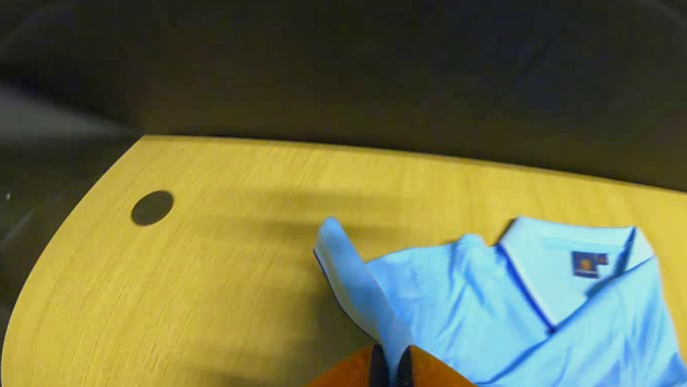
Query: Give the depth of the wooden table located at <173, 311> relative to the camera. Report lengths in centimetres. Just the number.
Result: 21.6
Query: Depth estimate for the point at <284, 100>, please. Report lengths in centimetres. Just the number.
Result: 27.5
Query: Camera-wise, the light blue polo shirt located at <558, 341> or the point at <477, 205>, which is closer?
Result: light blue polo shirt located at <558, 341>
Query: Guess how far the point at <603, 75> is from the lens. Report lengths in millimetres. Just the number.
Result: 172
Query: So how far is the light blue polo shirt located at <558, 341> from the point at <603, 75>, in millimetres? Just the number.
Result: 224
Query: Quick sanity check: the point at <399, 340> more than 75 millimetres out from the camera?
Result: yep
